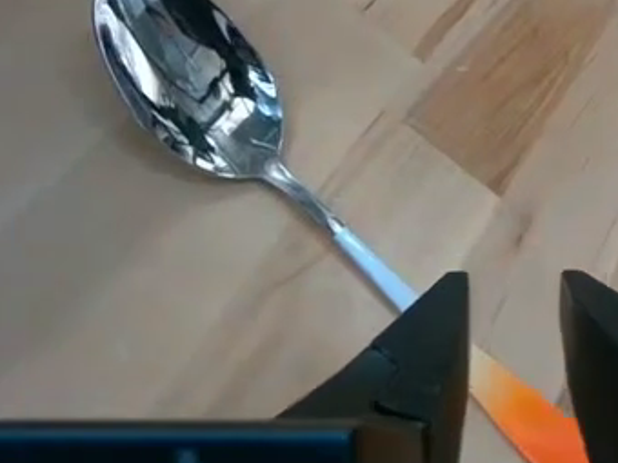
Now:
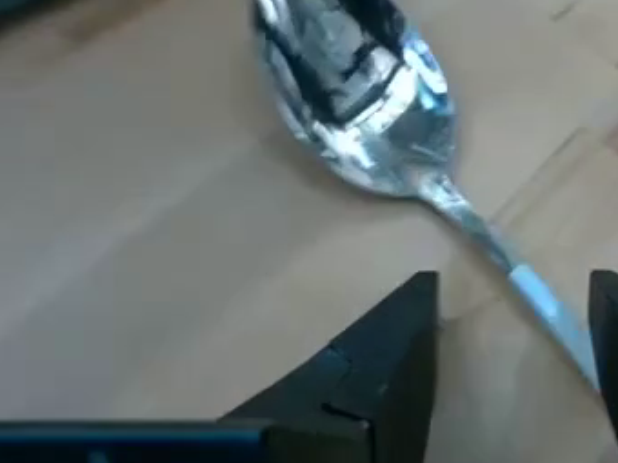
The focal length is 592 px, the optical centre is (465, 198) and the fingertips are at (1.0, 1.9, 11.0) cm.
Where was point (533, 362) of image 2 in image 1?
[355, 301]
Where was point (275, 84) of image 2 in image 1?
[131, 93]
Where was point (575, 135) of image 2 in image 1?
[379, 117]
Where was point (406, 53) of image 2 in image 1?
[248, 74]
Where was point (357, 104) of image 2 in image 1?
[211, 117]
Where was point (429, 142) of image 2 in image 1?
[266, 137]
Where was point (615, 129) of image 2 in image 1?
[411, 110]
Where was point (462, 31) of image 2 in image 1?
[283, 24]
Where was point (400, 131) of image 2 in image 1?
[243, 132]
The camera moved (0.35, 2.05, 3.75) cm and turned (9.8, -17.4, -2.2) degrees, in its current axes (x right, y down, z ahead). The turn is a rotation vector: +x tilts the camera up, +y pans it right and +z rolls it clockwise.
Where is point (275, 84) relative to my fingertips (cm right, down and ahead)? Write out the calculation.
In image 1: (131, 93)
Lens distortion: small
With the camera's turn undone = (131, 93) rotated by (-9.8, 17.4, 2.2) degrees = (344, 194)
Parallax in y = 194 - 84 = 110 px
Pixels from centre = 194 - 198 = -4 px
Depth = (focal length * move down - pixels from centre * move ahead) / parallax = (592 * 2.05 - (-4) * 3.75) / 110 = (1213.6 - (-15)) / 110 = 1228.6 / 110 = 11.2 cm
Right of the camera = (x - centre x) * depth / focal length = (275 - 465) * 11.2 / 592 = -3.6 cm
Down from the camera = (y - centre y) * depth / focal length = (84 - 198) * 11.2 / 592 = -2.2 cm
Offset = (right, down, depth) - fingertips = (-3.6, -2.2, 11.2) - (1.0, 1.9, 11.0) = (-4.6, -4.1, 0.2) cm
Between the fingers? no
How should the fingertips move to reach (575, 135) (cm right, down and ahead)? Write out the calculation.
In image 1: (379, 117)
Lens distortion: small
With the camera's turn undone = (379, 117) rotated by (-9.8, 17.4, 2.2) degrees = (562, 220)
Parallax in y = 220 - 135 = 85 px
Pixels from centre = 220 - 198 = 22 px
Depth = (focal length * move down - pixels from centre * move ahead) / parallax = (592 * 2.05 - 22 * 3.75) / 85 = (1213.6 - 82.5) / 85 = 1131.1 / 85 = 13.3 cm
Right of the camera = (x - centre x) * depth / focal length = (575 - 465) * 13.3 / 592 = 2.5 cm
Down from the camera = (y - centre y) * depth / focal length = (135 - 198) * 13.3 / 592 = -1.4 cm
Offset = (right, down, depth) - fingertips = (2.5, -1.4, 13.3) - (1.0, 1.9, 11.0) = (1.5, -3.3, 2.3) cm
Between the fingers? no
